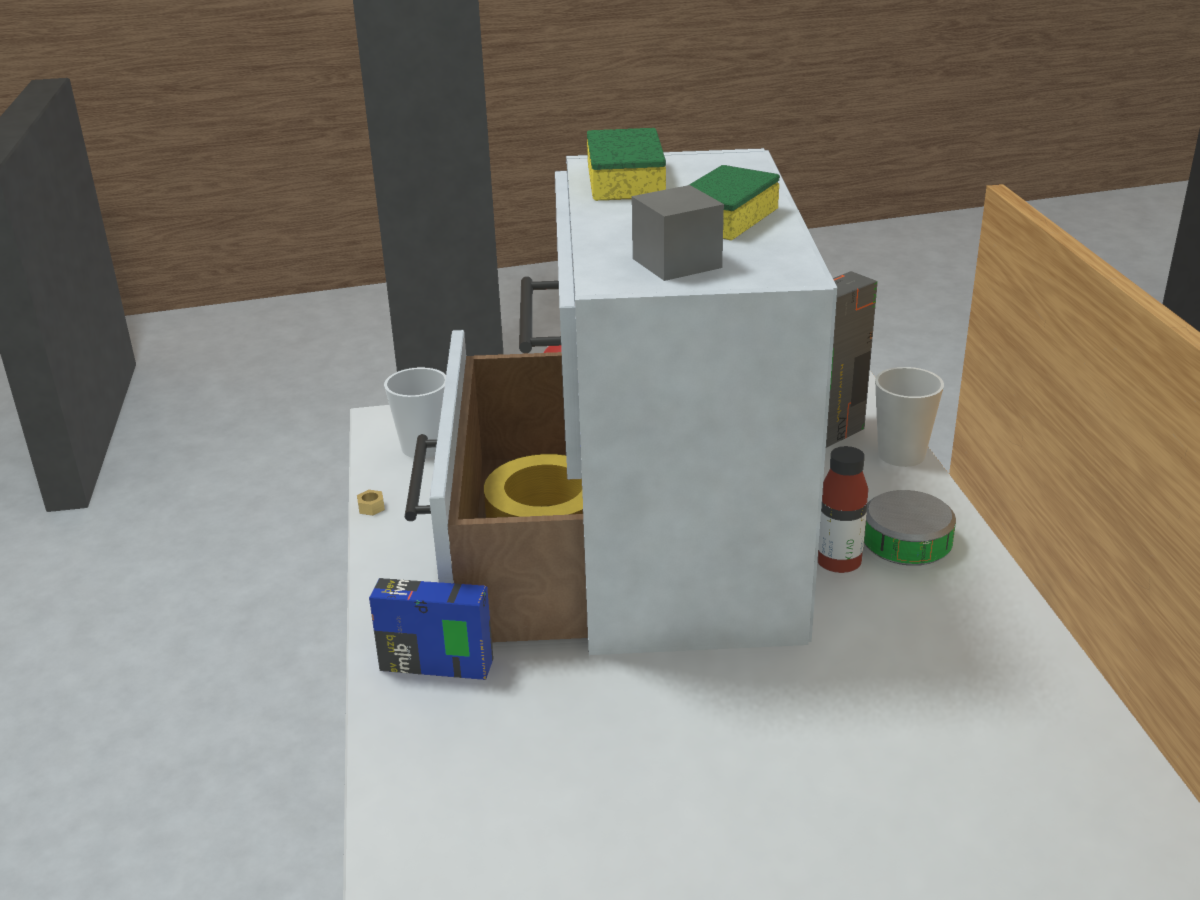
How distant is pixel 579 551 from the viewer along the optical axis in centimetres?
106.2

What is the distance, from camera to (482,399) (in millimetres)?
1328

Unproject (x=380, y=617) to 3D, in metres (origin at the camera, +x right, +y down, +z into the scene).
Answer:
(-0.180, 0.138, 1.059)

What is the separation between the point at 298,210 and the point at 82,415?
1.123 m

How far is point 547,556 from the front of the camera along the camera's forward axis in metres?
1.064

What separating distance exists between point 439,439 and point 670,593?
238 millimetres

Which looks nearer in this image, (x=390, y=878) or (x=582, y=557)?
(x=390, y=878)

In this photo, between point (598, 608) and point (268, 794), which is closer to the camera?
point (598, 608)

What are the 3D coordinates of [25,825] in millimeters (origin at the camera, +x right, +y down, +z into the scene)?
(-939, 614, 2106)

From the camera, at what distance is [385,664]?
1.084 m

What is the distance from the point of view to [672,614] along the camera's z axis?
3.550 feet

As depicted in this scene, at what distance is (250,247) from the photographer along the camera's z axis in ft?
12.665

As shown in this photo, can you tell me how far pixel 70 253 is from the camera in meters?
3.007

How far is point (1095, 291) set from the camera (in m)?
1.279

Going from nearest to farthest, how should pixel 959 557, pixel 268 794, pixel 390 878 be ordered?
pixel 390 878
pixel 959 557
pixel 268 794

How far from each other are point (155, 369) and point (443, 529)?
2.744 m

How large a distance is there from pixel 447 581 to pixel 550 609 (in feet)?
0.299
